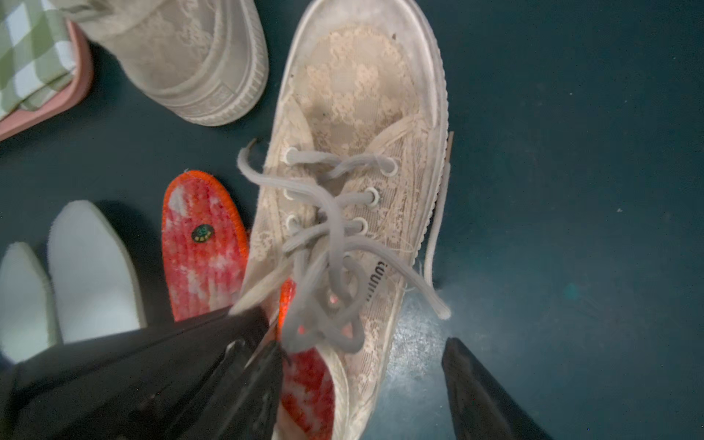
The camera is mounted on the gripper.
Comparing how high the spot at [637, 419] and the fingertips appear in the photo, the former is lower.
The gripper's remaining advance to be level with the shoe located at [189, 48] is 9 cm.
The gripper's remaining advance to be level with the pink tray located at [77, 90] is 15 cm.
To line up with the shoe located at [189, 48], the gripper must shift left.
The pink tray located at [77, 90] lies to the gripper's left.
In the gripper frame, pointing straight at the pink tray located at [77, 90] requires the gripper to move up.
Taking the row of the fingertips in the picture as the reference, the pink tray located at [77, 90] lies above it.
